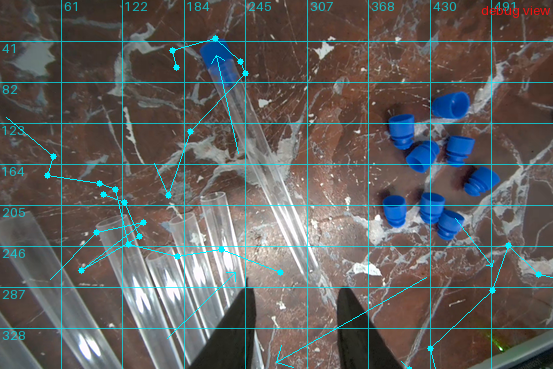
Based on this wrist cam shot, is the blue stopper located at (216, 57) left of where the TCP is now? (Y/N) Y.
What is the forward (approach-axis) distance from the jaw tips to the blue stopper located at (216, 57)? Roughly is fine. About 0.07 m, forward only.
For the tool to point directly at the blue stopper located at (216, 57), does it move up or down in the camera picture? Go up to aim at the blue stopper located at (216, 57).
